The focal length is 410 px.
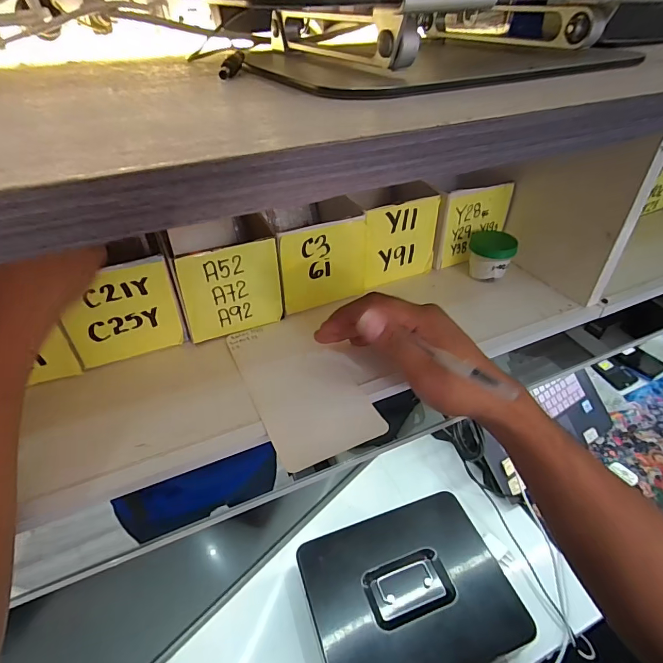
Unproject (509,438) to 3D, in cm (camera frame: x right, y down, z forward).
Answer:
(13.8, 8.3, 31.9)

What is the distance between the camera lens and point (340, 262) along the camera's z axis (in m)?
0.422

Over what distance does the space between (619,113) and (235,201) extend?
0.564 ft

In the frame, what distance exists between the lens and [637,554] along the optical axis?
0.295m

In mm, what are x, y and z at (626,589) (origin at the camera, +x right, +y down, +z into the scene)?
(217, 189, 302)

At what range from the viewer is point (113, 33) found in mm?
364

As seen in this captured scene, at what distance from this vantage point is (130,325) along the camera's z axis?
0.366 metres

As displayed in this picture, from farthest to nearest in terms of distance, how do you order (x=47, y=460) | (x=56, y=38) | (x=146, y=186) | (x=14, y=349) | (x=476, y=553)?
(x=476, y=553) > (x=56, y=38) > (x=47, y=460) > (x=14, y=349) > (x=146, y=186)

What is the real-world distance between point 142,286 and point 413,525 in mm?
589

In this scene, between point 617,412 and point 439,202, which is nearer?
point 439,202

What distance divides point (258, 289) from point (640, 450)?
97.0 centimetres

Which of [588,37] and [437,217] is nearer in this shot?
[588,37]

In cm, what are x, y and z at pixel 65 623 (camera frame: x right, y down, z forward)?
(-47.7, 52.4, 73.9)

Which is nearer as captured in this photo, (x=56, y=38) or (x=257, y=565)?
(x=56, y=38)

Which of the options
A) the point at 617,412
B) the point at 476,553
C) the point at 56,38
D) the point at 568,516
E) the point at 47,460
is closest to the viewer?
the point at 47,460

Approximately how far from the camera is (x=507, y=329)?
43.5 cm

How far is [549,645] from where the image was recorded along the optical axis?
67.1 centimetres

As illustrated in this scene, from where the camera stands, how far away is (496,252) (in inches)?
17.87

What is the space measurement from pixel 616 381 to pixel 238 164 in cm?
125.2

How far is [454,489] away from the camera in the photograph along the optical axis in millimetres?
835

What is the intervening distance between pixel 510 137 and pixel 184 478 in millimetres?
759

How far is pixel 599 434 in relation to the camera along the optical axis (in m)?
0.918

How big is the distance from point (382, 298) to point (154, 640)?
0.830m
